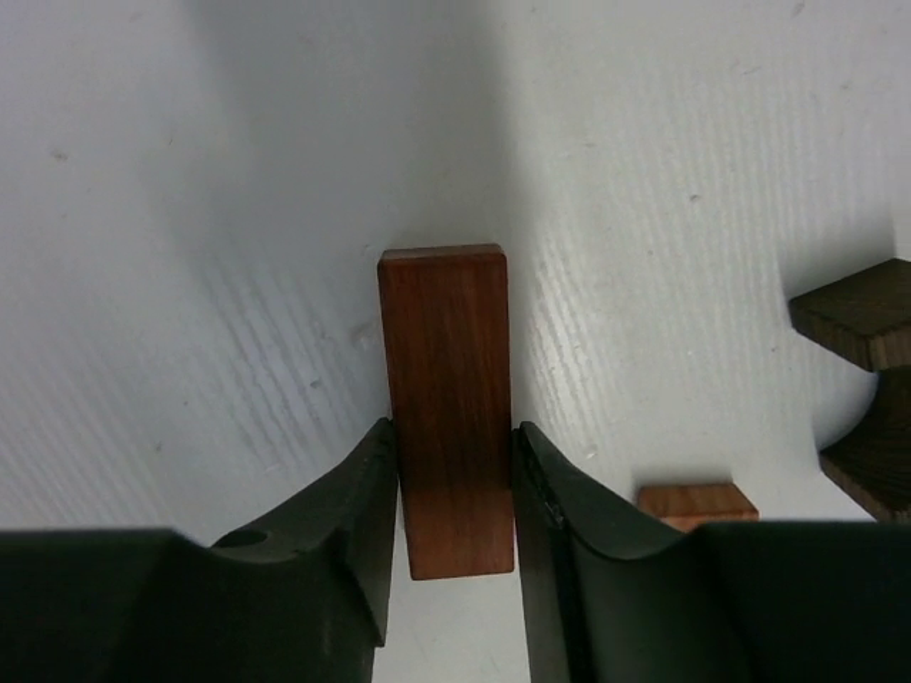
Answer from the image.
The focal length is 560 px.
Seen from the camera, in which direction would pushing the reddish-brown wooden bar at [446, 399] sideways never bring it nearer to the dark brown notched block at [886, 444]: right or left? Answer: left
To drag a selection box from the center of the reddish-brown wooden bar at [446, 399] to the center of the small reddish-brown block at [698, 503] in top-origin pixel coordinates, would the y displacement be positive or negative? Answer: positive
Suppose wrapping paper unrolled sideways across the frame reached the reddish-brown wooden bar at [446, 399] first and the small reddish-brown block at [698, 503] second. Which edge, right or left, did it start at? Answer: left
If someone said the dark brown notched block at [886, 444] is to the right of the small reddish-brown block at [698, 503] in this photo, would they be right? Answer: yes
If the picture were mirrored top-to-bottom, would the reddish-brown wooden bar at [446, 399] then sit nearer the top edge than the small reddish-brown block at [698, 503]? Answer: no
